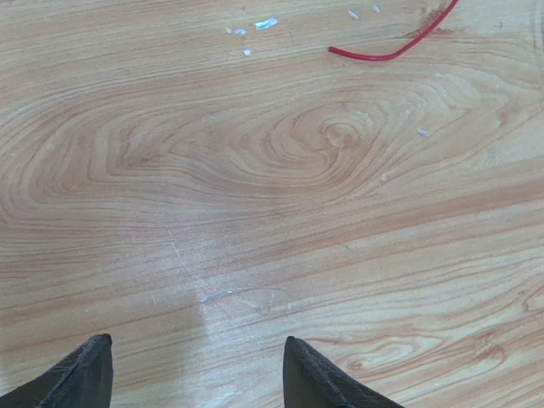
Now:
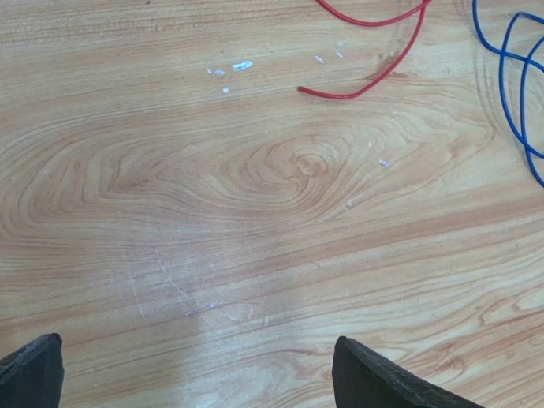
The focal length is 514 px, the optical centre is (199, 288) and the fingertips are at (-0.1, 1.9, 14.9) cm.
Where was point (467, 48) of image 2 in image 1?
out of view
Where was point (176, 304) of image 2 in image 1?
[191, 290]
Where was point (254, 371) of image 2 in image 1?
[274, 361]
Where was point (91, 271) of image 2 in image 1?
[98, 256]
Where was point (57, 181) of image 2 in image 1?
[60, 158]
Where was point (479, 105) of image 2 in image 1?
[535, 64]
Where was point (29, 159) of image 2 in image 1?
[30, 133]
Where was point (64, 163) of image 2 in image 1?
[68, 137]
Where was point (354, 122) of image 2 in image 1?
[391, 87]
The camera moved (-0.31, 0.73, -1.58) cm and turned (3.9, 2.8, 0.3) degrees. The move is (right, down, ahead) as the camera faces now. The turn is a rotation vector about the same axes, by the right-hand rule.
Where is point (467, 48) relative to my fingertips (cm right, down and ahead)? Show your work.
Same point in image 1: out of view, so can't triangulate
Depth by eye ≈ 25.4 cm
Right of the camera ≈ 13.4 cm
Down from the camera ≈ -12.0 cm
Offset = (right, down, depth) - fingertips = (13.4, -12.0, 25.4) - (-0.1, 1.9, 14.9) = (13.5, -13.9, 10.5) cm
Is that point where the fingertips would close? no
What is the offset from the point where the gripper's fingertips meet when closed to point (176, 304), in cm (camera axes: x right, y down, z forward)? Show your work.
Same point in image 1: (191, 290)
Lens distortion: small
Corrected for the turn = (191, 290) rotated by (-3.9, -2.8, -0.3) degrees = (166, 325)
Disparity in y = 325 - 304 = 21 px
Pixels from centre = 325 - 288 = 37 px
Depth = (focal length · move down - pixels from centre · move ahead) / disparity = (514 · 0.73 - 37 · (-1.58)) / 21 = (375.22 - (-58.46)) / 21 = 433.68 / 21 = 20.7 cm
Right of the camera = (x - centre x) · depth / focal length = (176 - 199) · 20.7 / 514 = -0.9 cm
Down from the camera = (y - centre y) · depth / focal length = (304 - 288) · 20.7 / 514 = 0.6 cm
Offset = (right, down, depth) - fingertips = (-0.9, 0.6, 20.7) - (-0.1, 1.9, 14.9) = (-0.8, -1.3, 5.8) cm
Is that point where the fingertips would close? no
